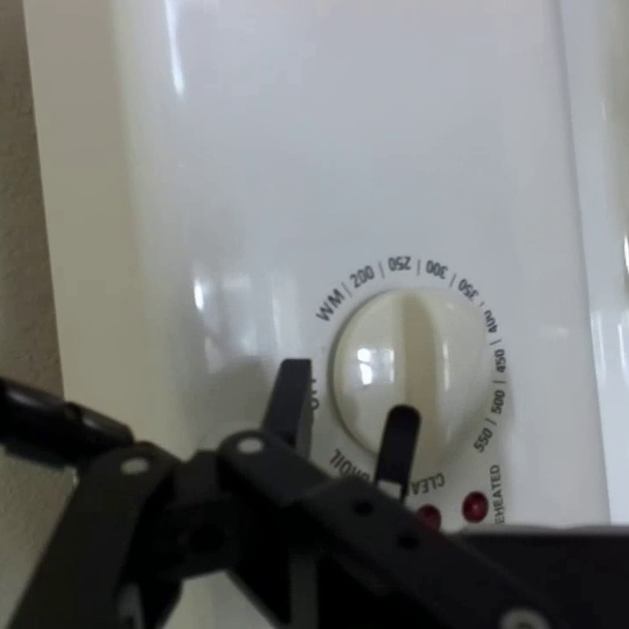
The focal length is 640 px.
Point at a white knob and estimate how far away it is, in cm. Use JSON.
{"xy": [410, 350], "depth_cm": 18.2}
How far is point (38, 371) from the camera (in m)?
0.310
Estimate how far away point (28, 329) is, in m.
0.308
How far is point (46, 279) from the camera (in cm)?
31.4
